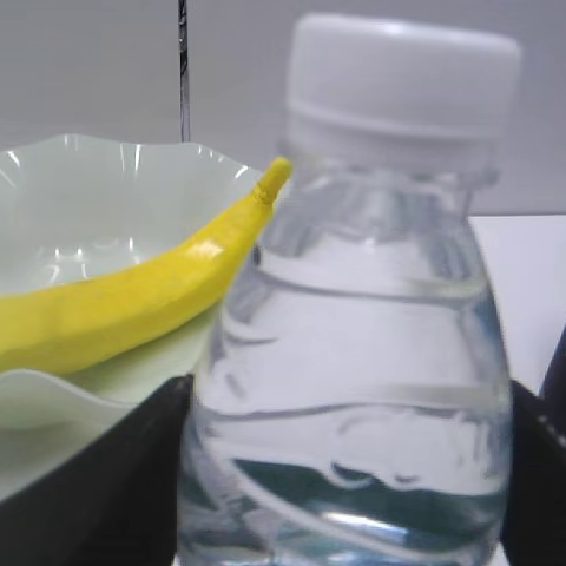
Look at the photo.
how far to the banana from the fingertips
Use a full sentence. The banana is located 14 cm from the end effector's fingertips.
